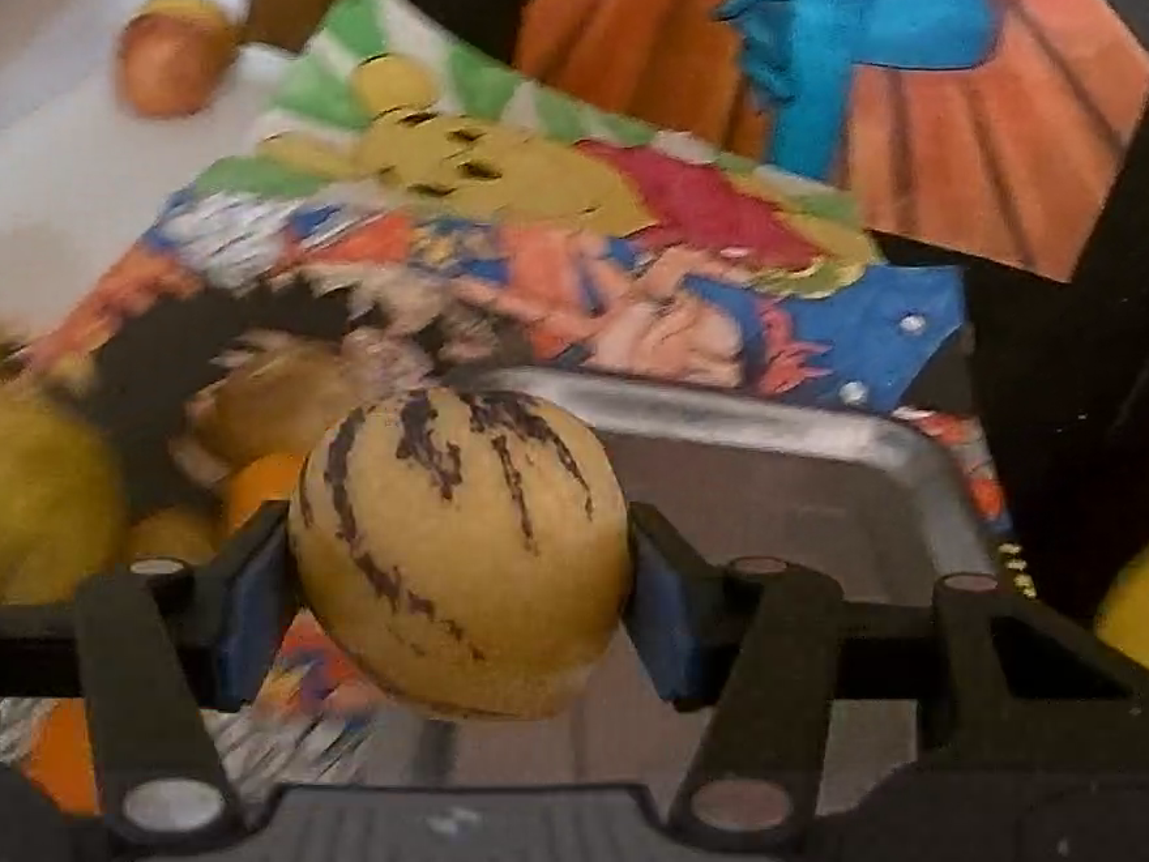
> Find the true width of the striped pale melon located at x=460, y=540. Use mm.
45mm.
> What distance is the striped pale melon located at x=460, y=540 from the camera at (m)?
0.119m.
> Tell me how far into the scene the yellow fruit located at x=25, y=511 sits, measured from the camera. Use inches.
7.9in.
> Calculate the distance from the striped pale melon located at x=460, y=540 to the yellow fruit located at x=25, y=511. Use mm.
130mm.
